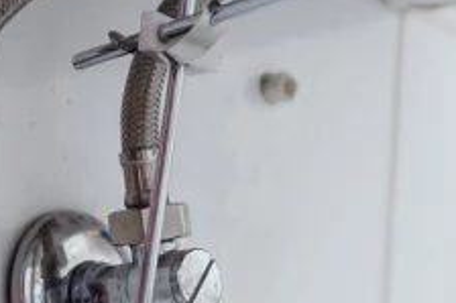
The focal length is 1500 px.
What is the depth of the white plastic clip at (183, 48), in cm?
62.7
